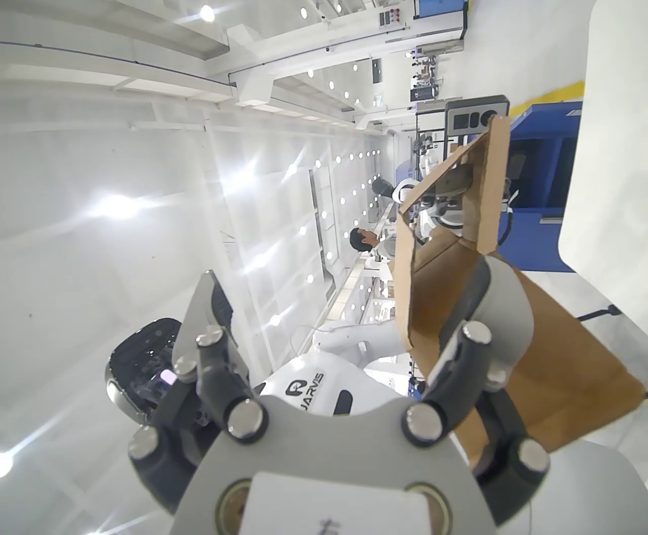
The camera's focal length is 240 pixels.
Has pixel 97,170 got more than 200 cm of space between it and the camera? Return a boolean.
true

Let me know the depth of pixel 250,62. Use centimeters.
448.5 cm

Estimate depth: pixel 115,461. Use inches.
108.9 in

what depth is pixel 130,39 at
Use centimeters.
323.7 cm

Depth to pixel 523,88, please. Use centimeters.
240.3 cm

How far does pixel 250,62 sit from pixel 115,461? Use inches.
266.1 in

